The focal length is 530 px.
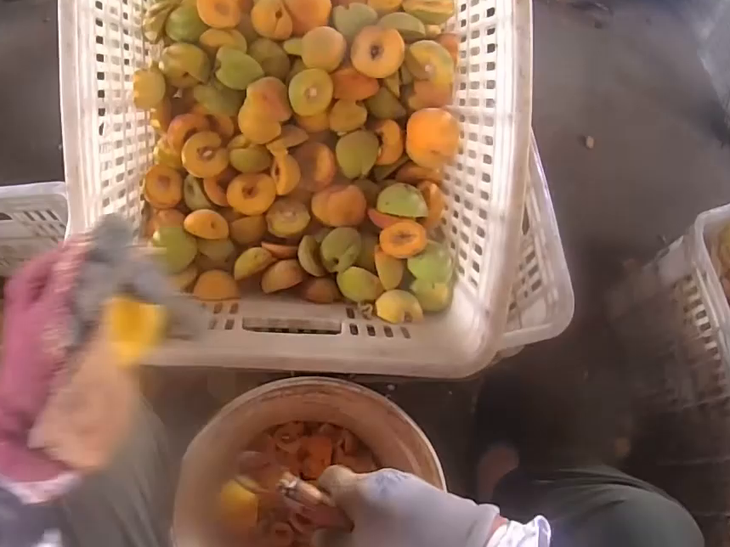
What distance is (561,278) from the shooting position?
518mm

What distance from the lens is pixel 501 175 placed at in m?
0.407

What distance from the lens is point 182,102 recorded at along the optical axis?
0.544 meters

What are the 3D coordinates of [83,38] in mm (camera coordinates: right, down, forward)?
(-199, -190, 332)

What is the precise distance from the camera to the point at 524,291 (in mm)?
600

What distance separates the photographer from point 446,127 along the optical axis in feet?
1.569

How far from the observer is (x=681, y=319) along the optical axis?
637mm

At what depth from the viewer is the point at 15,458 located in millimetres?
199

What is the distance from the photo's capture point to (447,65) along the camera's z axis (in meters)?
0.461

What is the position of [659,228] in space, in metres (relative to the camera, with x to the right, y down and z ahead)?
(0.619, -0.112, 0.960)

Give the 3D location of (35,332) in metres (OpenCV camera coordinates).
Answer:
(-0.149, 0.024, 0.205)

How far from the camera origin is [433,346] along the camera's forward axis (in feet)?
1.506
